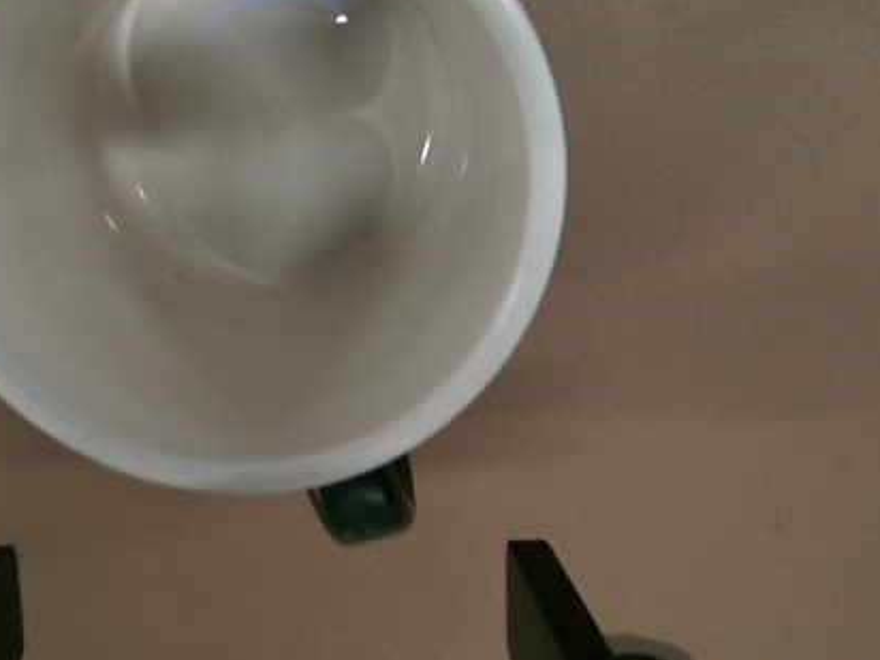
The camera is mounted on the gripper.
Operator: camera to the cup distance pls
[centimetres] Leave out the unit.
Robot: 19.9
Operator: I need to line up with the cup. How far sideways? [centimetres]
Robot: left 1.0
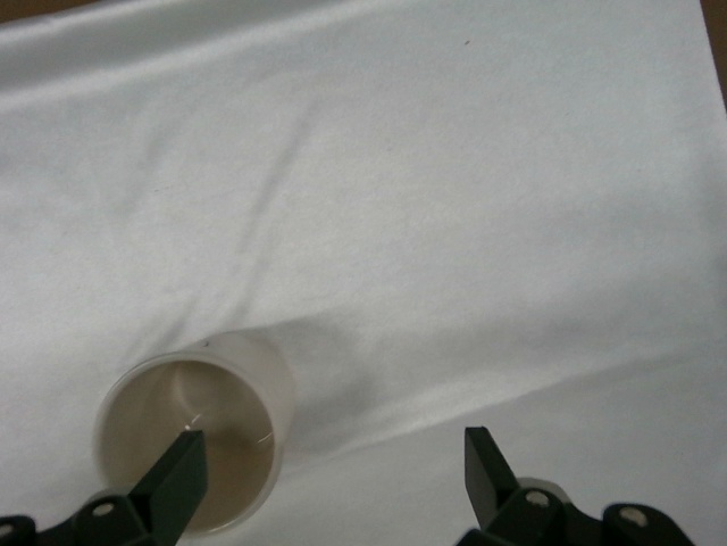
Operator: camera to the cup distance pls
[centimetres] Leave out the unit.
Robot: 30.1
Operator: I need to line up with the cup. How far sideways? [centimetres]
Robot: left 8.5
